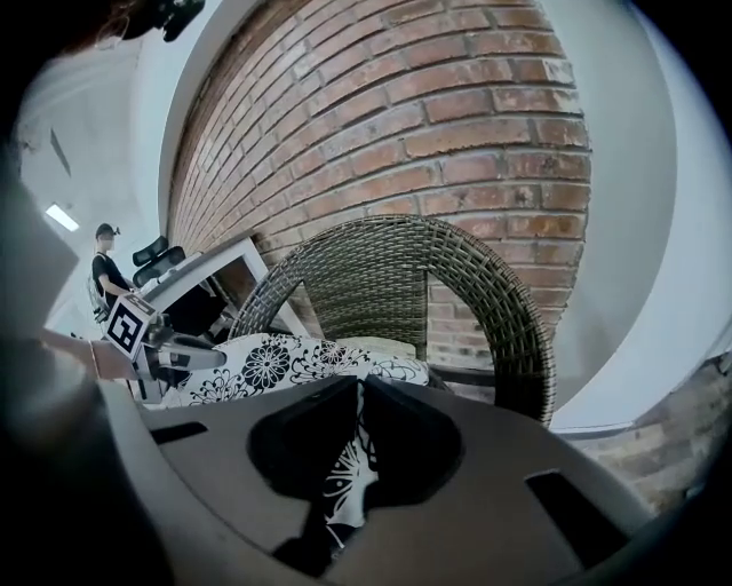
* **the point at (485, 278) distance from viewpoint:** 0.18 m
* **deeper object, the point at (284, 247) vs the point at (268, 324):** The point at (284, 247)
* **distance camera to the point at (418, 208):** 0.34 m
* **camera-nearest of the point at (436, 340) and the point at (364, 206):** The point at (364, 206)
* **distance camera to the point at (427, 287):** 0.30 m
